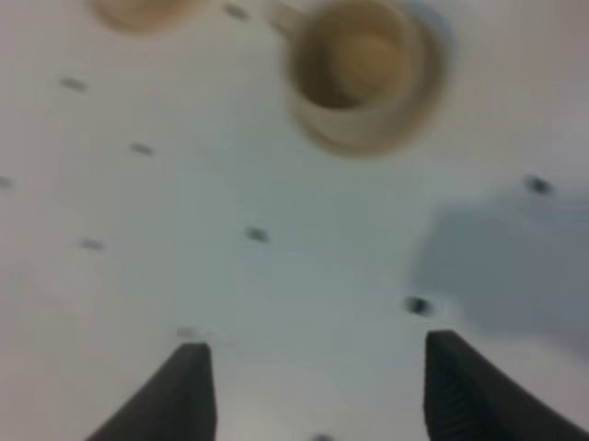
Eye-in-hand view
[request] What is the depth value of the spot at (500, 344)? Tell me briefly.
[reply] Approximately 22.6 centimetres.
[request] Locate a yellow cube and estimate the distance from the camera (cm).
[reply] I can't spot any yellow cube.
